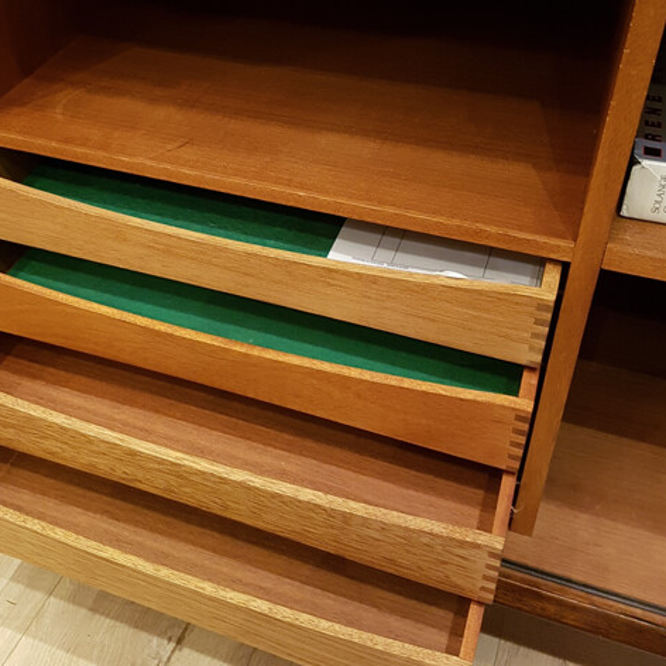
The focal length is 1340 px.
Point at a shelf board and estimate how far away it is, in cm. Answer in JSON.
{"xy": [329, 119], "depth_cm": 109.7}
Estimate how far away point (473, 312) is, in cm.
97.8
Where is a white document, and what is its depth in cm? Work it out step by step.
Location: (432, 256)
Edge pixels: (336, 239), (539, 273)
Size in pixels = √((539 - 336)² + (273 - 239)²) = 206 px
True size ≈ 16.0 cm
Depth = focal length × true size / size in pixels = 1340 × 16.0 / 206 = 104.1 cm
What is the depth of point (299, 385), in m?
1.039
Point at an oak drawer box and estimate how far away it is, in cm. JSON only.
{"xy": [243, 250], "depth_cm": 102.7}
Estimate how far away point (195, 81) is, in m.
1.156
